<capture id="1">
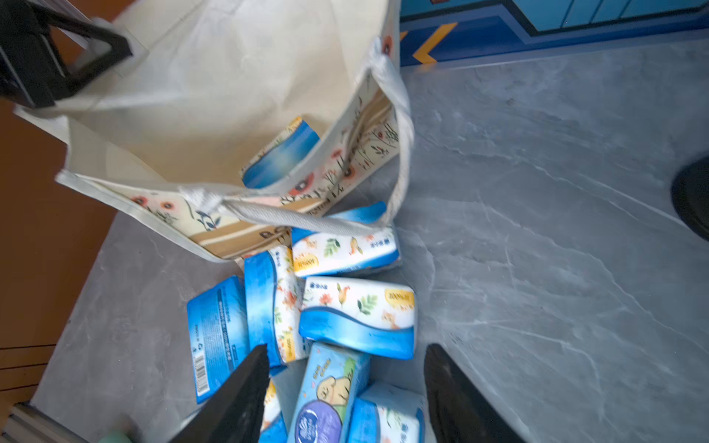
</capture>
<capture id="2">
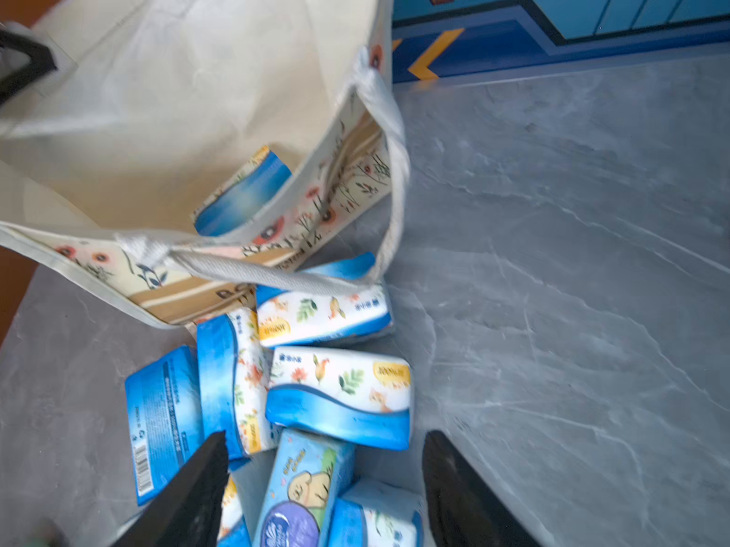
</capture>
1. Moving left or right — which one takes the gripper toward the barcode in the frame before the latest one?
Left.
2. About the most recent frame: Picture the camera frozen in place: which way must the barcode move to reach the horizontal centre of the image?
Right.
